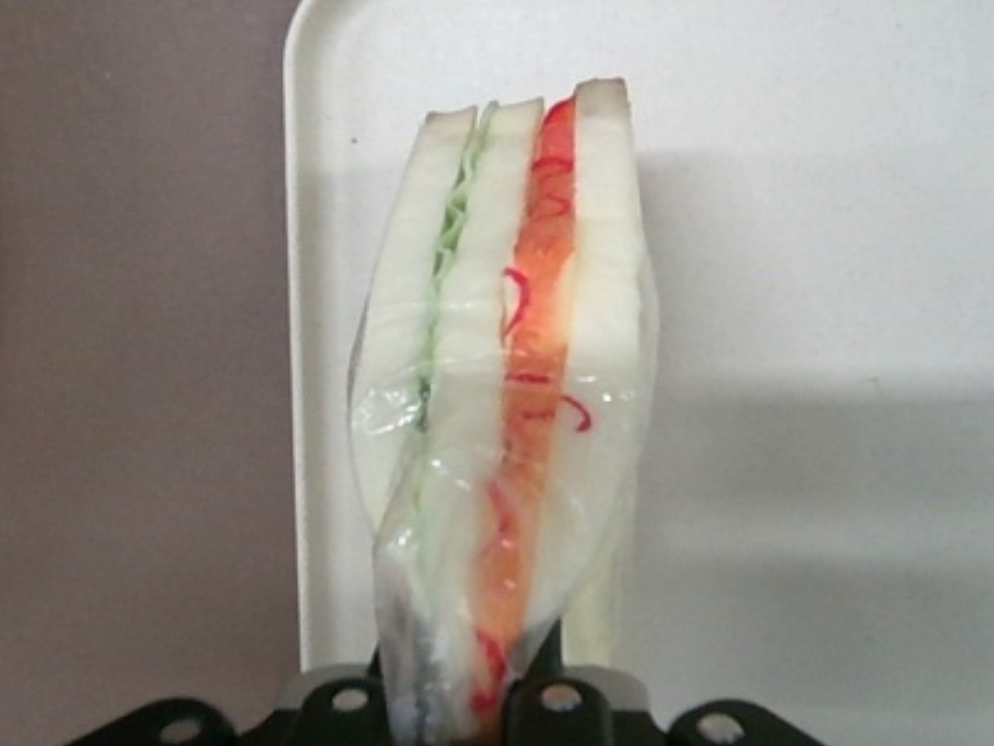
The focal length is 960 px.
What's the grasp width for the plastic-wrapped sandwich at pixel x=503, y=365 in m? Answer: 0.047m
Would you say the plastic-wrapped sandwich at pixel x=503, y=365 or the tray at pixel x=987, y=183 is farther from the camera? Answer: the tray
